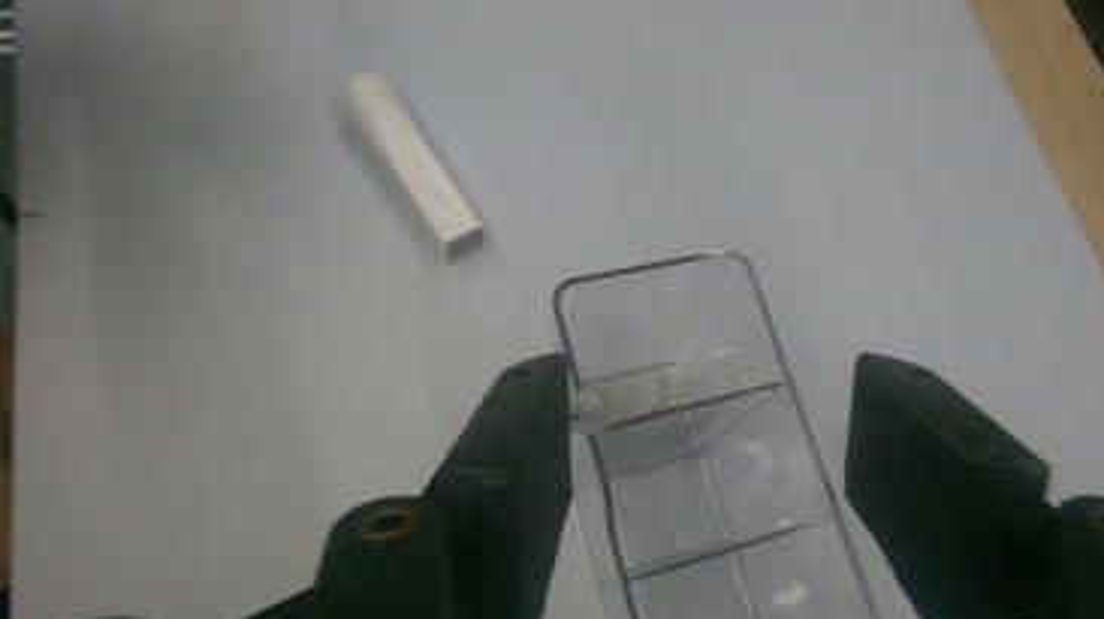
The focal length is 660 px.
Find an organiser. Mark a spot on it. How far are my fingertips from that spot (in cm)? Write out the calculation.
Where the fingertips would meet: at (691, 412), depth ~ 11.2 cm
Organiser: at (734, 596), depth ~ 26.5 cm
Ahead = object depth - fingertip depth = 26.5 - 11.2 = 15.3 cm
Right of the fingertips ~ 3.0 cm
Down from the fingertips ~ 8.6 cm
Straight-line distance = sqrt(ahead**2 + right**2 + down**2) = sqrt(15.3**2 + 3.0**2 + 8.6**2) = 17.8 cm
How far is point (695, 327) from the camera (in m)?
0.297
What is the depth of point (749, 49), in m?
0.360
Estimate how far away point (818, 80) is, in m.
0.361
